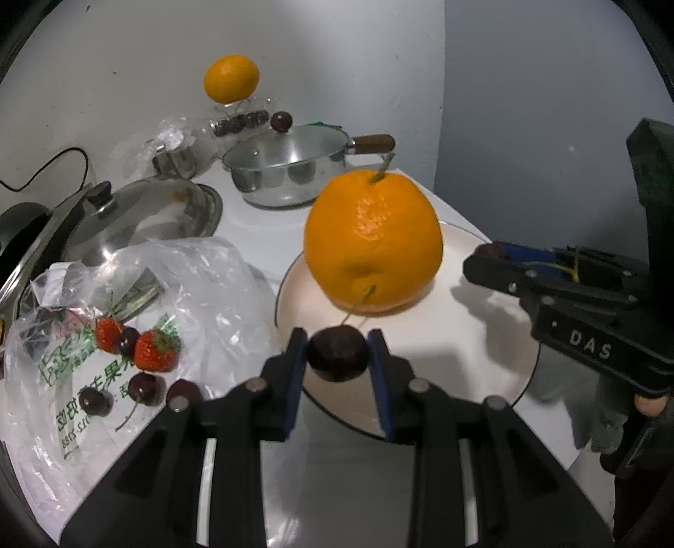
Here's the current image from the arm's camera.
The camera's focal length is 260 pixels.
the surface at column 291, row 289 depth estimate (metres) ... 0.178
viewer distance to the surface at column 505, row 218 (metres) ... 0.372
distance from the surface at column 425, row 388 to the surface at column 310, row 224 (metres) ... 0.117
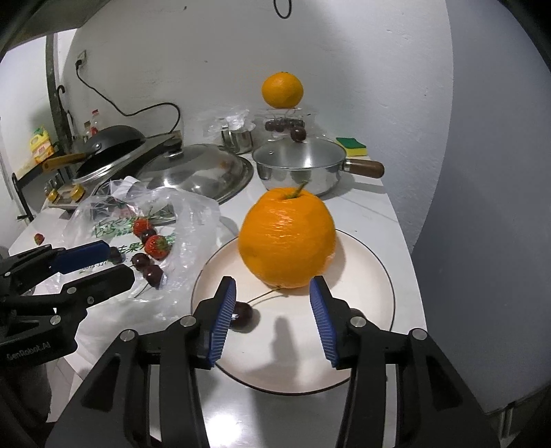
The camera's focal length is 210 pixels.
the surface at column 365, row 252 depth estimate (metres) ... 0.207
viewer distance to the surface at column 279, row 52 (metres) ... 0.446
distance from the surface at column 141, row 286 to the surface at column 100, row 144 (metres) ... 0.539
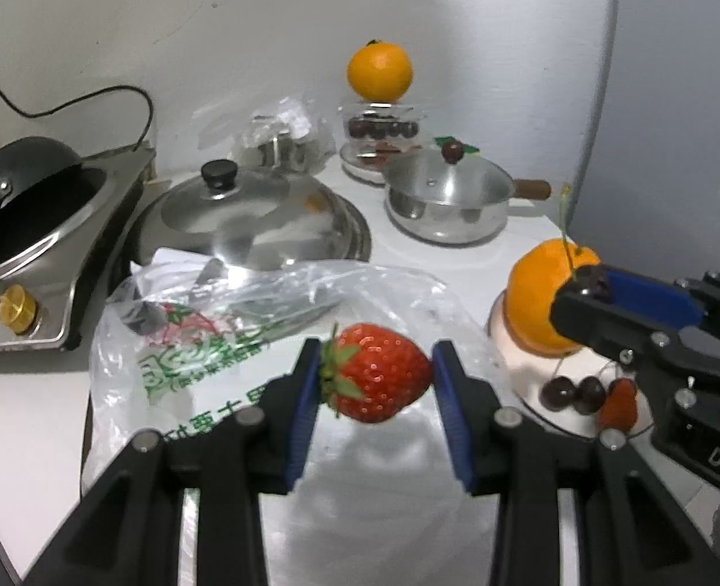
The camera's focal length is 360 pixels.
the surface at column 375, row 500 depth estimate (metres) ... 0.203
viewer distance to the surface at column 209, row 316 (metres) ... 0.267
distance from the surface at column 524, row 20 to the surface at column 308, row 226 (metres) ... 0.611
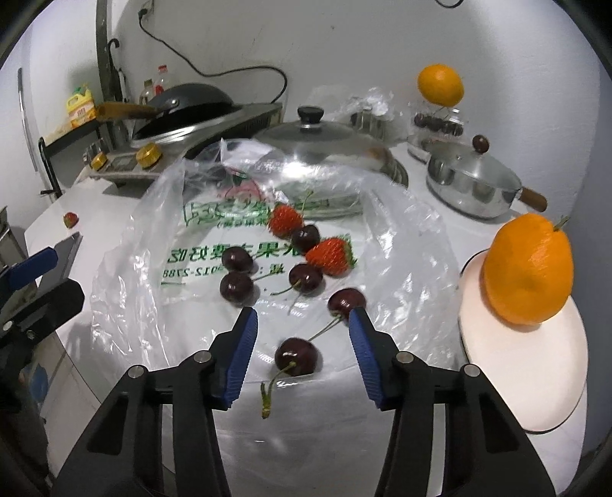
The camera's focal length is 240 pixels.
the surface at column 182, row 108 depth estimate (metres) ... 0.404
viewer distance to the surface at column 435, row 148 (metres) ... 0.298
distance from the surface at column 182, row 108 to the surface at column 163, row 315 (metres) ... 0.460
